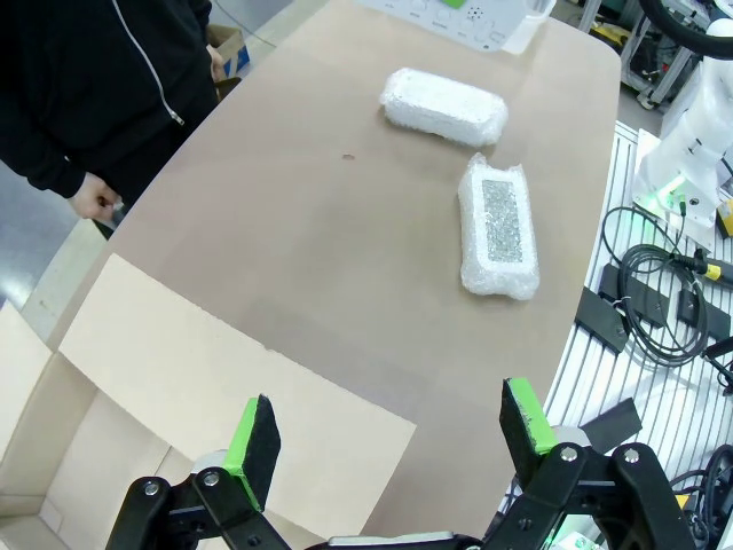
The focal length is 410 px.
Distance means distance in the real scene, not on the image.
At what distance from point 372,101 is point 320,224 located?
9.07 inches

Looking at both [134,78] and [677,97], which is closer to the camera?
[134,78]

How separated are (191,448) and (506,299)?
38.6 centimetres

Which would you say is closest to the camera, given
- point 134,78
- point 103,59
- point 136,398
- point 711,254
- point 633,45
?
point 136,398

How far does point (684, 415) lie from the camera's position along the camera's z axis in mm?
573

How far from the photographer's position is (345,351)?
1.501ft

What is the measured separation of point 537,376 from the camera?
18.13 inches

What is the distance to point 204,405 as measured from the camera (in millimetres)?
323

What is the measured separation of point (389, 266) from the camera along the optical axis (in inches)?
19.53

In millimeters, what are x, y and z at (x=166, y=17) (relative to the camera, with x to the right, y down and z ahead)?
(-307, -409, 462)

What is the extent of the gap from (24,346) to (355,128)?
52.1cm

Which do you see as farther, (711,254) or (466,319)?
(711,254)

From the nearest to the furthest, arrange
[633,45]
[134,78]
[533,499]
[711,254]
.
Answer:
[533,499] → [134,78] → [711,254] → [633,45]

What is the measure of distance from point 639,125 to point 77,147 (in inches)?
106.10

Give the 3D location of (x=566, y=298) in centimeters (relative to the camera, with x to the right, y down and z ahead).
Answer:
(24.9, 0.7, 49.6)

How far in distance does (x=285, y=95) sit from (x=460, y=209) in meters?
0.328

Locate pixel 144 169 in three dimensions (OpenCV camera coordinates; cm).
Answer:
(-40.2, -21.8, 62.9)

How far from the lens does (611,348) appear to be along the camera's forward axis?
0.614 meters

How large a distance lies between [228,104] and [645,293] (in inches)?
30.79

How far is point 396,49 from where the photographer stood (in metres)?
0.636

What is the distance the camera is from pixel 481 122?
0.513m

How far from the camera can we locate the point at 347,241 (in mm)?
504

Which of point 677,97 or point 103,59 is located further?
point 677,97
